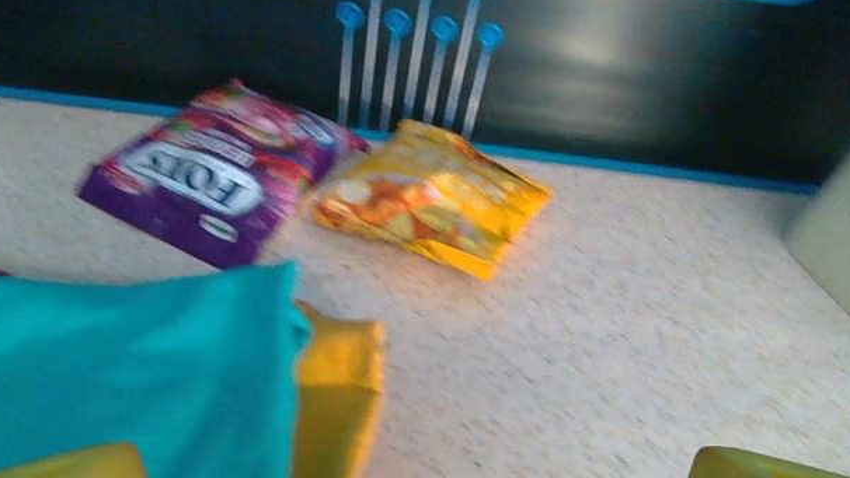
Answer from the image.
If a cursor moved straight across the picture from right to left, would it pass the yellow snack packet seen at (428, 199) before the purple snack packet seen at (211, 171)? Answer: Yes.
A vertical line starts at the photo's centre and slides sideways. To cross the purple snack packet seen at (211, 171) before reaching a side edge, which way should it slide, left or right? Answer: Left.
